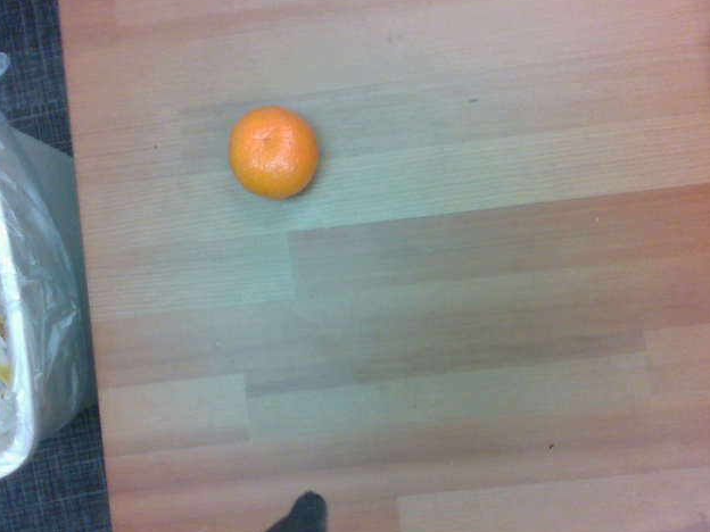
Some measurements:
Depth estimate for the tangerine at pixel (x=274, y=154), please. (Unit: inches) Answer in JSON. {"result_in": 15.4}
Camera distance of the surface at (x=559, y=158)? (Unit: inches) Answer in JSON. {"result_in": 16.7}
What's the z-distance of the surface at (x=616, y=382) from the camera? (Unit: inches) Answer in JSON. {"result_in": 16.4}
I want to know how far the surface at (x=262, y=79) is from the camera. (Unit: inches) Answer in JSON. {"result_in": 16.9}
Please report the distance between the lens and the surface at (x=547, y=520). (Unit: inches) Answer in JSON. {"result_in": 16.3}
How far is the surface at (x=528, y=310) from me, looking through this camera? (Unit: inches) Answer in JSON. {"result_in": 16.6}
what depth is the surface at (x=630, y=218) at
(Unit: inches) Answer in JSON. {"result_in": 16.6}
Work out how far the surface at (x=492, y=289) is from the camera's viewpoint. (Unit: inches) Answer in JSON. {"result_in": 16.6}
